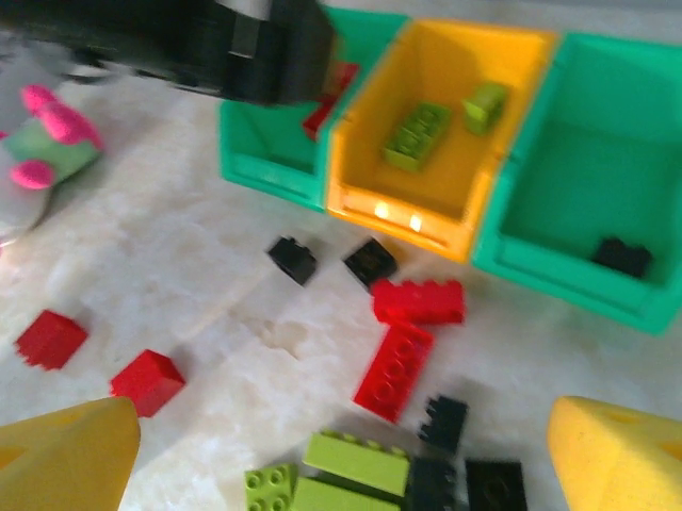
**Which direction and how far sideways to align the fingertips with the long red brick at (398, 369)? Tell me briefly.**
Maybe 1.5 inches right.

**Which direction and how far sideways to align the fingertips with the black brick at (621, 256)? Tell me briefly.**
Maybe 7.1 inches right.

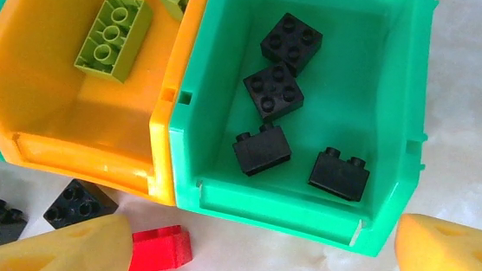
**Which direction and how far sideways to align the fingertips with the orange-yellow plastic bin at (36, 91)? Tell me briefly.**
Maybe 5.9 inches left.

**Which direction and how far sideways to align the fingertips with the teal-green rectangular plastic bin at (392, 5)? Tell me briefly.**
Maybe 3.6 inches right.

